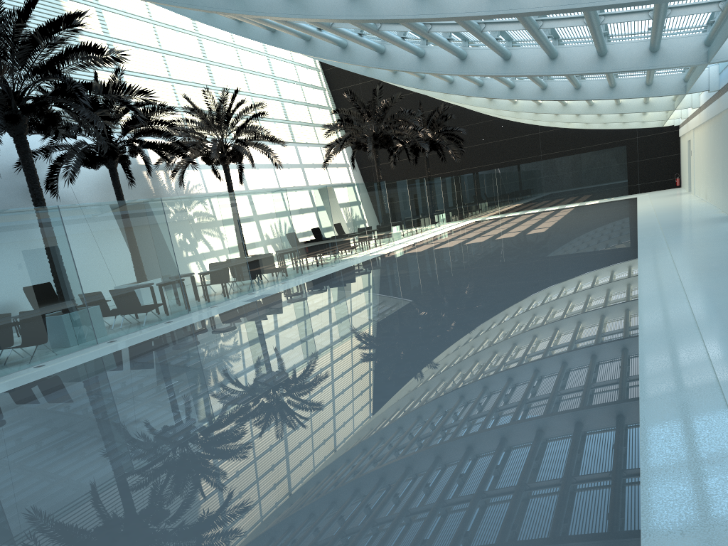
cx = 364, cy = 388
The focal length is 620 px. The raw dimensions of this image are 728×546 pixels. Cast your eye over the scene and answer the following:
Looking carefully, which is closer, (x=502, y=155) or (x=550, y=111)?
(x=550, y=111)

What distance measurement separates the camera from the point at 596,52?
1257 centimetres

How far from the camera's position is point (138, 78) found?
23968 millimetres

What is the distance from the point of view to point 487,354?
6806 mm

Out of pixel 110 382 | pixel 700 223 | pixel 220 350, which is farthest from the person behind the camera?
pixel 700 223

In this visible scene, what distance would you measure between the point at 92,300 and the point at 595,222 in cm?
1685

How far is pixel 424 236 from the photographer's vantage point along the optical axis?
29323mm

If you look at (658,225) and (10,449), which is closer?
(10,449)

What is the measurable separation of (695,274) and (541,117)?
77.9ft

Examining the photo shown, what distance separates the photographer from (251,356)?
8797mm

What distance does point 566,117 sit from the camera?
96.0ft

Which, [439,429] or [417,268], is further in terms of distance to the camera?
[417,268]

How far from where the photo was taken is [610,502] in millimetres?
3385

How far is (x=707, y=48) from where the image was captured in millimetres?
11865

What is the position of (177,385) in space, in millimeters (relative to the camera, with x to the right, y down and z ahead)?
(-2345, -33, 7788)

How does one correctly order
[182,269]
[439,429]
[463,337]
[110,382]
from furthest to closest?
1. [182,269]
2. [110,382]
3. [463,337]
4. [439,429]

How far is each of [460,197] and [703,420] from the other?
35.2 metres

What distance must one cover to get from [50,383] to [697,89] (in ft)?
58.7

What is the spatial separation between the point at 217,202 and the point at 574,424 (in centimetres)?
1332

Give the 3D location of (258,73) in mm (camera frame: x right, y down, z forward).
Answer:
(-5480, -16339, 32175)

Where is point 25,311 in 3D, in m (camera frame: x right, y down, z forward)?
(-5.85, -1.34, 10.71)

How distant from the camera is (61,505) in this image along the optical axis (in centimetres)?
462

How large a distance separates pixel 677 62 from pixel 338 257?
12.2m
